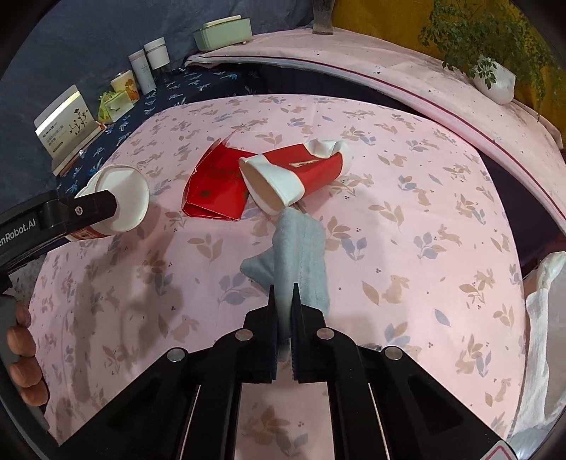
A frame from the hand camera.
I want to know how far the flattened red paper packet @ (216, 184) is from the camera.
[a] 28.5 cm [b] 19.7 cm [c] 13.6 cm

[b]

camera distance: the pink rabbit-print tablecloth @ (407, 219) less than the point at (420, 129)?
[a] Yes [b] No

[a]

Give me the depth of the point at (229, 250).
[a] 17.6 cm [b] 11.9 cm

[a]

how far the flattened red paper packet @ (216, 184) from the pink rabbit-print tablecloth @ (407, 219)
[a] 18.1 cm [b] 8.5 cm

[a]

